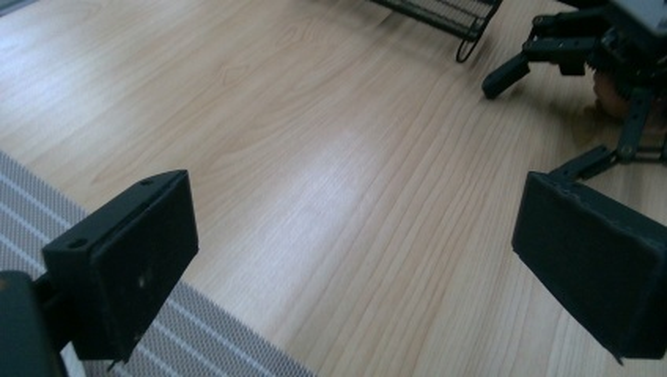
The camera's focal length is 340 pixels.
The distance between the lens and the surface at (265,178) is 24.1 centimetres.
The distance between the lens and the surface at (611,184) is 26.9 centimetres.
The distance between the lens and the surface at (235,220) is 22.2 centimetres.
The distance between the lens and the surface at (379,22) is 35.8 centimetres.
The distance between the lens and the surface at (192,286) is 19.7 centimetres.
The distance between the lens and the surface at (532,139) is 28.9 centimetres.
